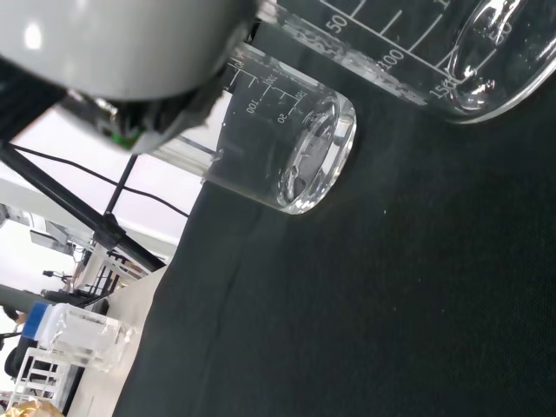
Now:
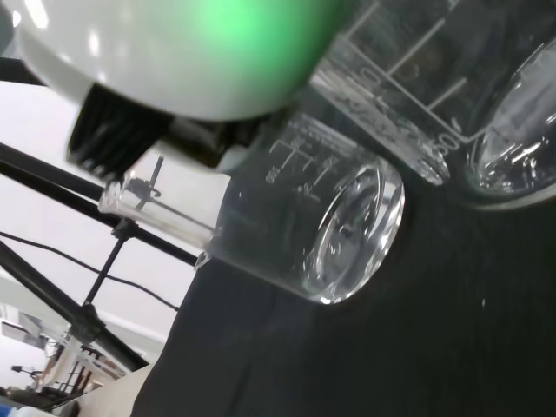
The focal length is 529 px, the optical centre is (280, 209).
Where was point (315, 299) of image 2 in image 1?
[285, 211]
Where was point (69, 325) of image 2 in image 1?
[92, 232]
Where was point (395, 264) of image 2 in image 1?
[344, 182]
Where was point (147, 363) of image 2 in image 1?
[163, 264]
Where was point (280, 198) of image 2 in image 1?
[258, 127]
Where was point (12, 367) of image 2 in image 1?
[43, 272]
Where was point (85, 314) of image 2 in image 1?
[106, 223]
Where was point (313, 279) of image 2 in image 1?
[285, 194]
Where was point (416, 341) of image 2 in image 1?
[349, 241]
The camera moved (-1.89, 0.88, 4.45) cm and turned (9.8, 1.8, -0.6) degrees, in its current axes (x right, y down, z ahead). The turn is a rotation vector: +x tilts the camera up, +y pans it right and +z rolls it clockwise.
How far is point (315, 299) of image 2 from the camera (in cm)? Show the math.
Match in image 1: (285, 211)
Lens distortion: small
Corrected for the turn = (285, 211) rotated by (-9.8, -1.8, 0.6) degrees = (268, 302)
Parallax in x = 268 - 315 = -47 px
Pixels from centre = 268 - 280 = -12 px
Depth = (focal length * move right - pixels from centre * move ahead) / parallax = (529 * (-1.89) - (-12) * 4.45) / (-47) = (-999.81 - (-53.4)) / (-47) = -946.41 / (-47) = 20.1 cm
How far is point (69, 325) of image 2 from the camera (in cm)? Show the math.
Match in image 1: (92, 232)
Lens distortion: small
Corrected for the turn = (92, 232) rotated by (-9.8, -1.8, 0.6) degrees = (68, 323)
Parallax in y = 323 - 325 = -2 px, too small to triangulate
Depth by eye ≈ 60.5 cm
